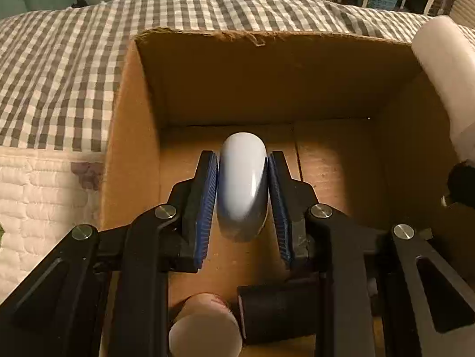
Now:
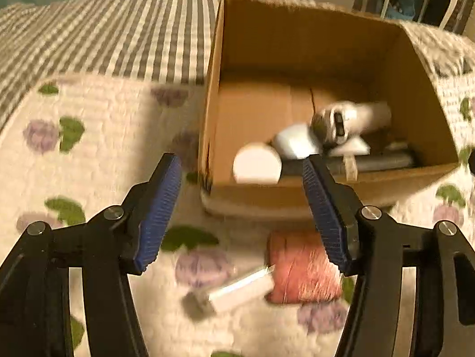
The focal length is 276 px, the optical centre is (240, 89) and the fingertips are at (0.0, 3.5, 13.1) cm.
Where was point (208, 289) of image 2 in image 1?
out of view
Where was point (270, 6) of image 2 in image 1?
[221, 38]
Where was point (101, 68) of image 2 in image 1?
[14, 133]
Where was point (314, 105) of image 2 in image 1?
[301, 169]
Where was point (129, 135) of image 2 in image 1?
[50, 236]
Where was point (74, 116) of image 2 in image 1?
out of view
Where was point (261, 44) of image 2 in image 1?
[215, 89]
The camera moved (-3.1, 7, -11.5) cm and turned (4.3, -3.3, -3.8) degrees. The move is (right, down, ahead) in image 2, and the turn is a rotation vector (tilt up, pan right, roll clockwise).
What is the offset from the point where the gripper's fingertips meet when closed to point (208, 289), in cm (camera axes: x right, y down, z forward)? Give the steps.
In image 1: out of view, so can't triangulate
Depth by eye ≈ 16.1 cm
Right of the camera ≈ -2.3 cm
Down from the camera ≈ 14.5 cm
From the fingertips = (right, down, depth) − fingertips = (-2.3, 14.5, 16.1) − (0.0, 3.5, 13.1) = (-2.3, 11.0, 3.0) cm
Between the fingers? no
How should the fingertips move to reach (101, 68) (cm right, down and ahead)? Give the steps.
In image 1: (14, 133)
Lens distortion: too large to triangulate
Depth by eye ≈ 32.2 cm
Right of the camera ≈ -17.9 cm
Down from the camera ≈ -2.7 cm
From the fingertips = (right, down, depth) − fingertips = (-17.9, -2.7, 32.2) − (0.0, 3.5, 13.1) = (-17.9, -6.2, 19.1) cm
Between the fingers? no
